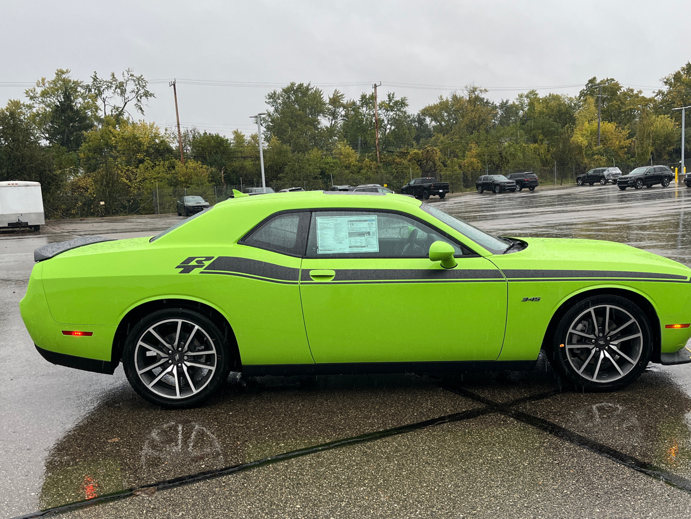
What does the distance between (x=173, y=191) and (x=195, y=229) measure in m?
47.7

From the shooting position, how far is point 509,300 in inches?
184

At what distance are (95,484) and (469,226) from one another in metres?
3.27

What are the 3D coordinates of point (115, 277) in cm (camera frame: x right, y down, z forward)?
(-161, 13, 475)

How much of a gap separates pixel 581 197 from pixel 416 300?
125 ft

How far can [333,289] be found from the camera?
15.2ft

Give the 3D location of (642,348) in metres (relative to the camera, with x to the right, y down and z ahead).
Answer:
(2.15, 0.64, 4.82)

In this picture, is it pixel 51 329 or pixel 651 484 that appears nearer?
pixel 651 484

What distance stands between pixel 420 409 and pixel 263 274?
144cm

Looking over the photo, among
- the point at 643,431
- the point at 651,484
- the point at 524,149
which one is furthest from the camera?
the point at 524,149

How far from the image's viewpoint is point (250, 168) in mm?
68180

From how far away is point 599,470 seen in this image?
11.9ft

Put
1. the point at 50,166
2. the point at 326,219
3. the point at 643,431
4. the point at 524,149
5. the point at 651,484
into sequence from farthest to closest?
the point at 524,149 → the point at 50,166 → the point at 326,219 → the point at 643,431 → the point at 651,484

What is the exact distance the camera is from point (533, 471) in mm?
3634

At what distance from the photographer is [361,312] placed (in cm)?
463

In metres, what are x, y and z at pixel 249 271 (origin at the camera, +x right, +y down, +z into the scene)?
(-0.67, 0.08, 4.70)

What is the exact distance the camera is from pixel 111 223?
123ft

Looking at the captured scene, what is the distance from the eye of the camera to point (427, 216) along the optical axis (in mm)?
4888

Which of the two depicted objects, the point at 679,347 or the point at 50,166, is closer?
the point at 679,347

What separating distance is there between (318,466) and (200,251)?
5.94 ft

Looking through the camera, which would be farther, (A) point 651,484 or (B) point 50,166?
(B) point 50,166

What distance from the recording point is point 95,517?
3300 millimetres

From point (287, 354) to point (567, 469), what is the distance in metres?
2.00
